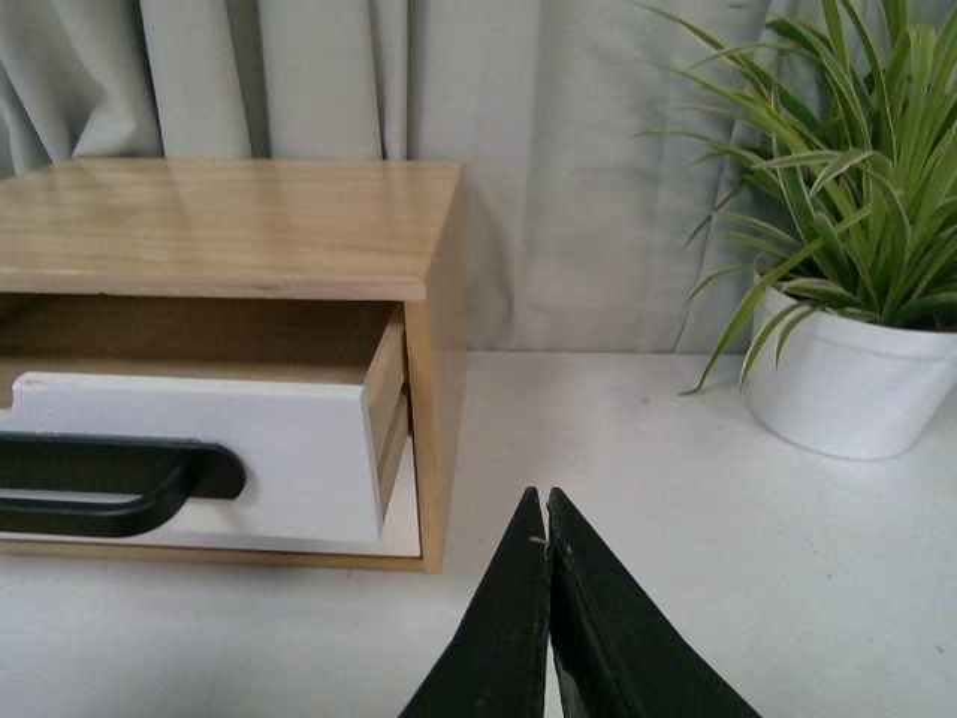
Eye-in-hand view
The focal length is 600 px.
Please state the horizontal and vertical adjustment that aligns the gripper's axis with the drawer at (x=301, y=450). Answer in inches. 3.1 in left and 3.0 in down
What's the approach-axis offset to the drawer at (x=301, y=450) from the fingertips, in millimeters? 111 mm
